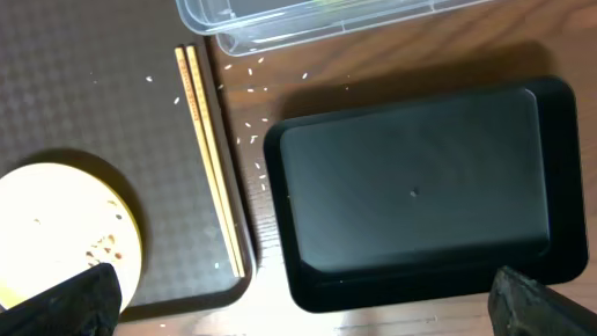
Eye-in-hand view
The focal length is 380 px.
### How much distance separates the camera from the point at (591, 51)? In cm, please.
Its depth is about 33.9 cm.

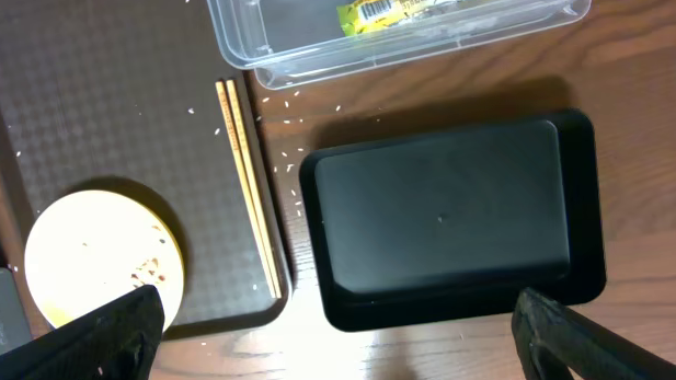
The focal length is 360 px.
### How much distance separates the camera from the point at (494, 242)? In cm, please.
Its depth is about 37.2 cm.

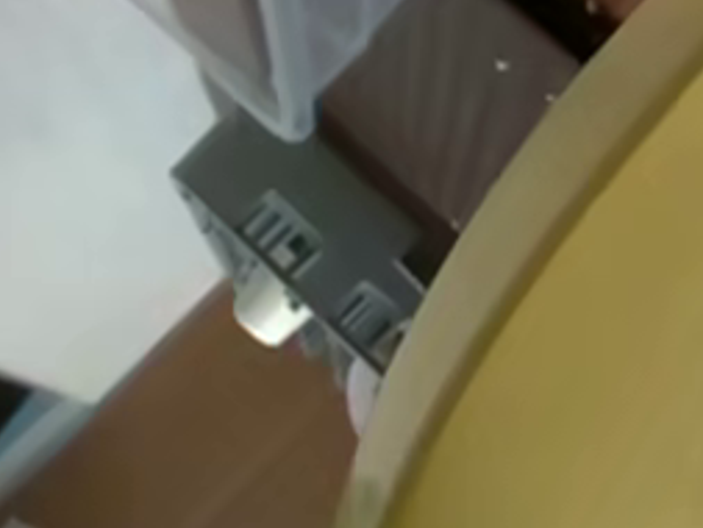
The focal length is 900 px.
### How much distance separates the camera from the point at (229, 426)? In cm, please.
Its depth is about 125.4 cm.

